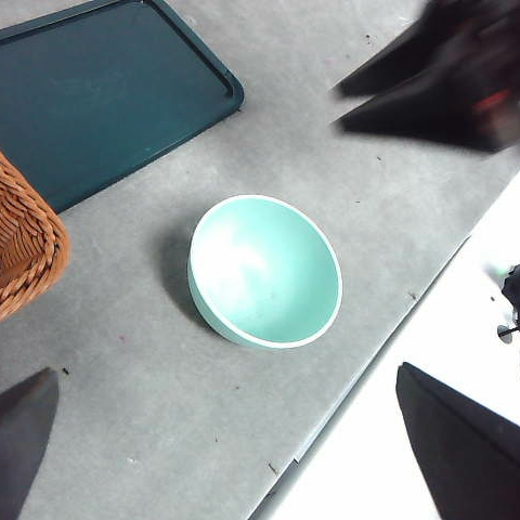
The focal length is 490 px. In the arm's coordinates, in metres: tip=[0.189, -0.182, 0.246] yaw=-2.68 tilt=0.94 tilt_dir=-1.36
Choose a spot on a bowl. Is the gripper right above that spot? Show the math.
Bowl: pixel (264, 272)
Where the gripper would land: (116, 486)
Error right in the picture ≈ 0.106 m
Error up in the picture ≈ 0.171 m
Picture right, in the arm's axes = (cos(yaw), sin(yaw)) = (cos(-2.68), sin(-2.68)) = (-0.895, -0.445)
Picture up, in the arm's axes = (-sin(yaw), cos(yaw)) = (0.445, -0.895)
Move = error right × picture right + error up × picture up = 0.106 × (-0.895, -0.445) + 0.171 × (0.445, -0.895) = (-0.019, -0.200) m
Target = tip + move = (0.189, -0.182) + (-0.019, -0.200) = (0.170, -0.382) m
Length of the move = √((-0.019)² + (-0.200)²) = 0.201 m
Lined up (within 0.02 m)? 0.201 ≥ 0.02, so no
